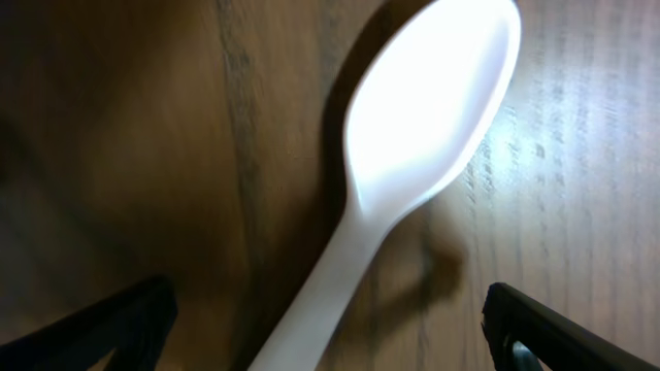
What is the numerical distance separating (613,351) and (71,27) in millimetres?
133

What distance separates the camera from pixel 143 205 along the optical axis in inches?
3.67

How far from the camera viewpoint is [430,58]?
0.080 meters

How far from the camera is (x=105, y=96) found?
3.29 inches

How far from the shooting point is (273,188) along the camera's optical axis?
0.304ft

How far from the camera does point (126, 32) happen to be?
0.079 m

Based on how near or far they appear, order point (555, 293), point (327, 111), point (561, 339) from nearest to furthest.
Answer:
point (561, 339), point (327, 111), point (555, 293)

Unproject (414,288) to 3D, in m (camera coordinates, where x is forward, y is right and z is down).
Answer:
(0.104, 0.027, 0.033)

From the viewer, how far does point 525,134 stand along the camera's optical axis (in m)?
0.089

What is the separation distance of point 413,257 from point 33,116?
4.31 inches

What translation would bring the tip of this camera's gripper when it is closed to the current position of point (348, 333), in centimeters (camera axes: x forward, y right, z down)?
(1.5, 0.7, 1.4)

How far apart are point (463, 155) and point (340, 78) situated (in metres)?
0.038

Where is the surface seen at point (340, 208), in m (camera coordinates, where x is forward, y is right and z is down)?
(0.095, 0.004, 0.007)

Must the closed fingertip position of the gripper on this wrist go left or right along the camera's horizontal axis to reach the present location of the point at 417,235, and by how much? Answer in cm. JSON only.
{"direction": "right", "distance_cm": 2.7}

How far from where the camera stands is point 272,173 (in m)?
0.091

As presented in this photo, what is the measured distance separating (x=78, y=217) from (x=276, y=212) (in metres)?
0.056

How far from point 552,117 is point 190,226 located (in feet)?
0.339

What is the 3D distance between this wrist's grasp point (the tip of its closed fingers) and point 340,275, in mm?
10

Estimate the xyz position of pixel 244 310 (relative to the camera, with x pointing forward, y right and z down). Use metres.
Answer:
(0.106, -0.026, 0.040)

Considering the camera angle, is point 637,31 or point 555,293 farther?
point 555,293

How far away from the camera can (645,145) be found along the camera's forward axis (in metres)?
0.091

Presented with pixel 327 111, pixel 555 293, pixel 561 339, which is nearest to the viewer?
pixel 561 339

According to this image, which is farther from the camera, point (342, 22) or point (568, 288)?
point (568, 288)

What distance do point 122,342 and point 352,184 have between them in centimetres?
6.6

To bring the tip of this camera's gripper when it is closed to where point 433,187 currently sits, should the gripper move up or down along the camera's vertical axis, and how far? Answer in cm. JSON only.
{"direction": "up", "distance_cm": 3.4}

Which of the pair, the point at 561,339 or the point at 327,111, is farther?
the point at 327,111

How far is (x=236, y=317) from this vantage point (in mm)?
107
